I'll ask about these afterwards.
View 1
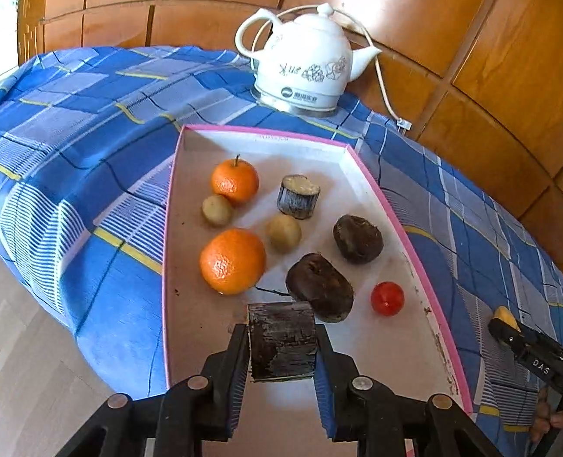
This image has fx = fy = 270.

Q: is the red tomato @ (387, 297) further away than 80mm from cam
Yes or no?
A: yes
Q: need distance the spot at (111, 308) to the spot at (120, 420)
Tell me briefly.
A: It's about 122mm.
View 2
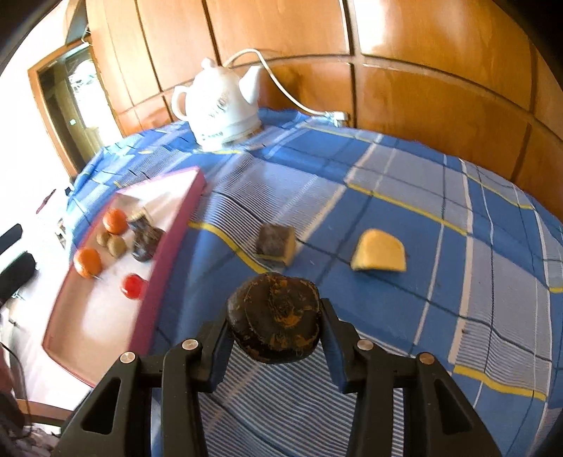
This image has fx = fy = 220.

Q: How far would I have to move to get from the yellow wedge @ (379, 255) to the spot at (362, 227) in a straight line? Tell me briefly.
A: I get 58mm.
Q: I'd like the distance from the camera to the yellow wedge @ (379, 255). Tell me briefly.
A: Its depth is about 161mm.
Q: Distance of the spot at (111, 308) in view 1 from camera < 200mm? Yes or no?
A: yes
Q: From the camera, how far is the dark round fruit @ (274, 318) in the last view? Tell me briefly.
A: About 98mm from the camera.
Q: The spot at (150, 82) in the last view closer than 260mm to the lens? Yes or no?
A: no
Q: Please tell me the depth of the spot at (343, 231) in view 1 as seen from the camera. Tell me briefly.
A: 208mm or so.
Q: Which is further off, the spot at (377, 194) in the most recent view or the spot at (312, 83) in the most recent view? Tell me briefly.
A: Looks like the spot at (312, 83) in the most recent view.
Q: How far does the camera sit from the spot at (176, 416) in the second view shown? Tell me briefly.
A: About 42mm from the camera.
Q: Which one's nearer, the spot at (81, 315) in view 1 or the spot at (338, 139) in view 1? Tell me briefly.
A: The nearer one is the spot at (81, 315) in view 1.
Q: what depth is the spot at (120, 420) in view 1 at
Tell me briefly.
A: Around 48mm.
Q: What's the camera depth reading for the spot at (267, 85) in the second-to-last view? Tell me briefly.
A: 389mm or so.
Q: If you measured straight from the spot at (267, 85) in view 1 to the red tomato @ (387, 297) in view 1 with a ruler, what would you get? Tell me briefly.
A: It comes to 368mm.
